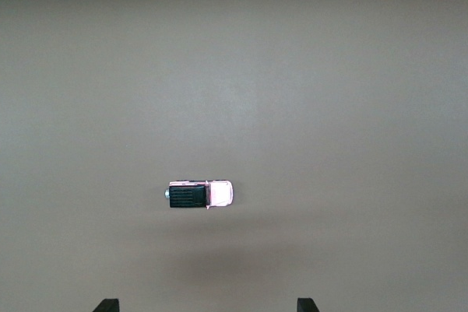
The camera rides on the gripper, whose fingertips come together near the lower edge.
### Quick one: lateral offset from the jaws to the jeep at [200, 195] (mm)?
For the jeep at [200, 195]: 44 mm left.

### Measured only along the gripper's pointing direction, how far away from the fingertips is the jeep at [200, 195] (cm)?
Something like 42.0 cm.

